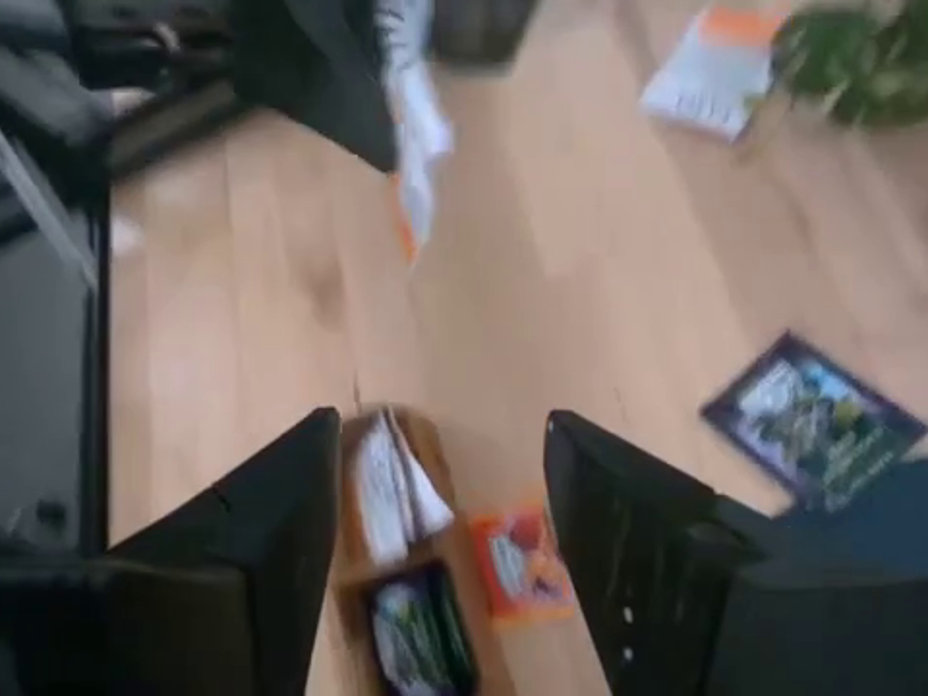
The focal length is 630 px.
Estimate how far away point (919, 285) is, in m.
0.313
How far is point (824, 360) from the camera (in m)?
0.319
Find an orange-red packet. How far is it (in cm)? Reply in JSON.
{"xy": [524, 571], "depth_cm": 35.1}
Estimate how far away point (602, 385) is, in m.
0.365
